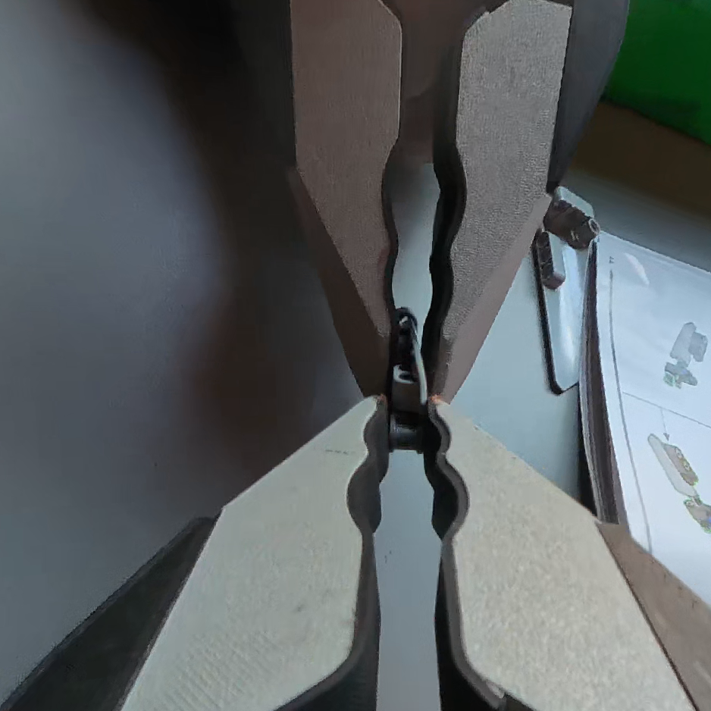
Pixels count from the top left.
<question>distance camera pixel (220, 108)</question>
<answer>25.2 centimeters</answer>
<question>Say the depth of pixel (462, 522).</question>
<answer>9.1 centimeters</answer>
<question>How distant is pixel (681, 480) from pixel (126, 409)?</question>
<answer>17.9 centimeters</answer>
<question>Pixel (468, 671) closer than pixel (292, 74)? (Y/N)</question>
<answer>Y</answer>
<question>I'm trying to figure out if pixel (126, 409) or pixel (362, 439) is closer to the camera. Which?</question>
<answer>pixel (362, 439)</answer>
<question>Camera distance of pixel (681, 480)?</question>
<answer>19.6 centimeters</answer>
